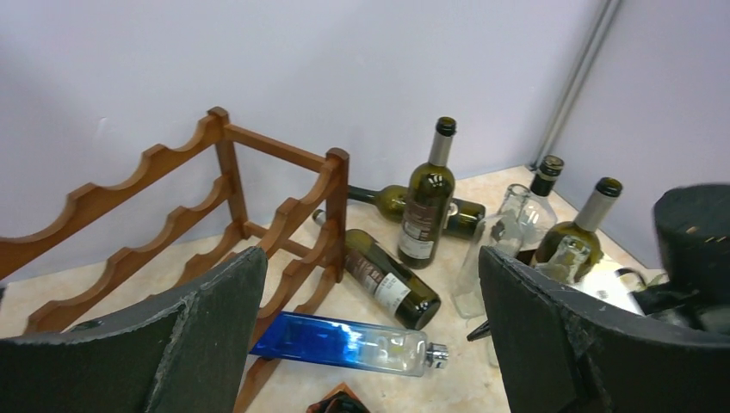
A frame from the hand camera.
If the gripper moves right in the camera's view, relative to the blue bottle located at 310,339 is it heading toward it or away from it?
away from it
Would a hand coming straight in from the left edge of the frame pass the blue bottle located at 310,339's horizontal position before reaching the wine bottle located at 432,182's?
yes
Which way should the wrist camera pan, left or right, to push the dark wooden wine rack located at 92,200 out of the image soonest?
right
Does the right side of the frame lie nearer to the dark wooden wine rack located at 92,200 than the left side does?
no
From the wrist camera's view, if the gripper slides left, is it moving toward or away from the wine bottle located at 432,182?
away from
